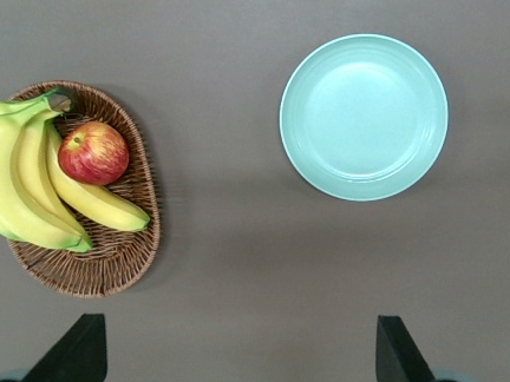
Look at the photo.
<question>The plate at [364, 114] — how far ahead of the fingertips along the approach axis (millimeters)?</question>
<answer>401 millimeters</answer>
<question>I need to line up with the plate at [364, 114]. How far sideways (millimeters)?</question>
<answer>Right 122 millimeters</answer>
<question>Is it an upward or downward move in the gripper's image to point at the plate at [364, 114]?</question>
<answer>Up</answer>
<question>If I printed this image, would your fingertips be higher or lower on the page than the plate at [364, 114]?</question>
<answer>Lower</answer>
